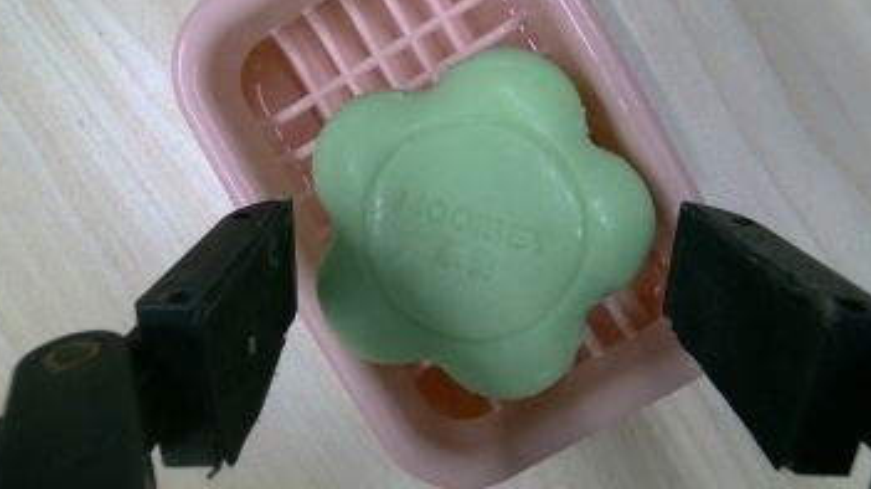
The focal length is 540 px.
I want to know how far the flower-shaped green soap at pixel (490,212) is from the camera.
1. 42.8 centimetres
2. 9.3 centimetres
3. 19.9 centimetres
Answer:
2
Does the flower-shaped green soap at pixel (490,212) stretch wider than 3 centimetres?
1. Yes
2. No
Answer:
1
